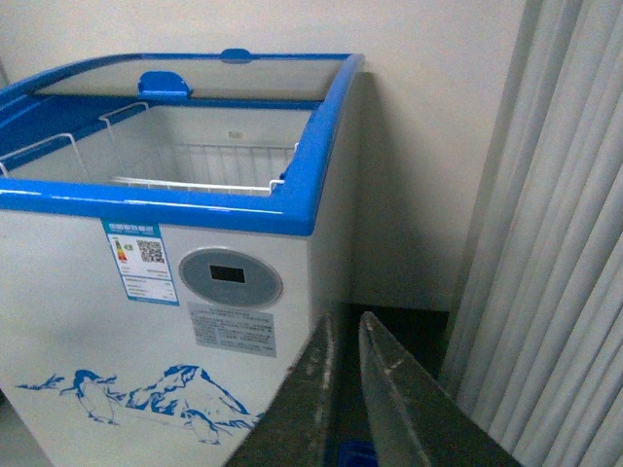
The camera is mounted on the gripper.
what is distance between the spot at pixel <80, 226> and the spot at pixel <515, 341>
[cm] approx. 63.9 centimetres
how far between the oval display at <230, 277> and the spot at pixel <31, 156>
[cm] approx. 42.8 centimetres
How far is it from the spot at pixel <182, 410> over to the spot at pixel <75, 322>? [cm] approx. 19.2 centimetres
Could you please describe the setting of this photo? Indoors, by a pale wall and curtain.
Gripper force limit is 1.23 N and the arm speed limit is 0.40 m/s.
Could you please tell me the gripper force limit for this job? 1.23 N
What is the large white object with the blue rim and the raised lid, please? It looks like an open chest freezer.
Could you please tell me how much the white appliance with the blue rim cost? Can't tell from the photo.
